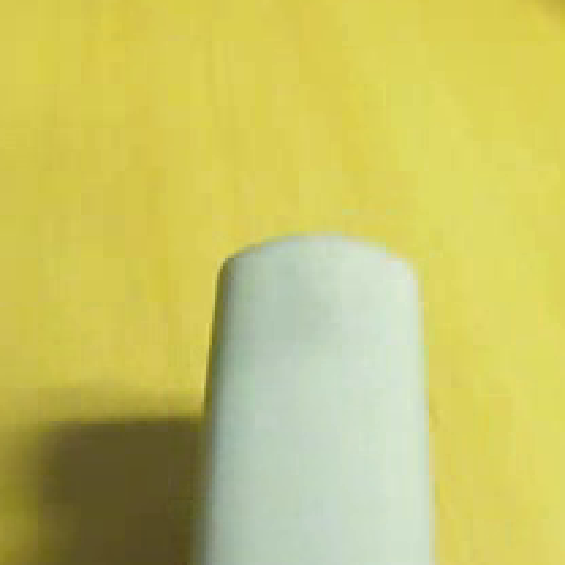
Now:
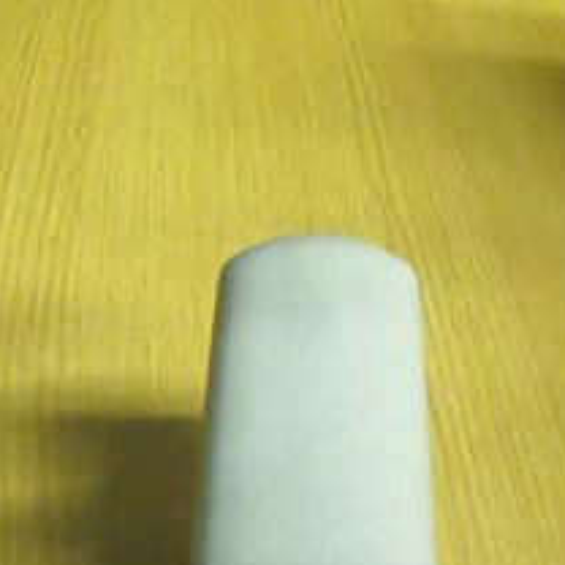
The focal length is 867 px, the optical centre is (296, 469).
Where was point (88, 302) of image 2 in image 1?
out of view
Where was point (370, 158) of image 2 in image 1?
[238, 116]
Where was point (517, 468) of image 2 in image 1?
hidden
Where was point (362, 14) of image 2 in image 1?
out of view
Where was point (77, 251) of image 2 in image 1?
out of view
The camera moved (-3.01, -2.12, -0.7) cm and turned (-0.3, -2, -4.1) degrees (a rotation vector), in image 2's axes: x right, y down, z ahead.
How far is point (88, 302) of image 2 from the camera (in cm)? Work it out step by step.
Match in image 1: out of view, so can't triangulate
Depth ≈ 26.6 cm
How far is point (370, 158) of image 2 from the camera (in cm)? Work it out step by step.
Match in image 1: (238, 116)
Lens distortion: too large to triangulate
Depth ≈ 32.5 cm
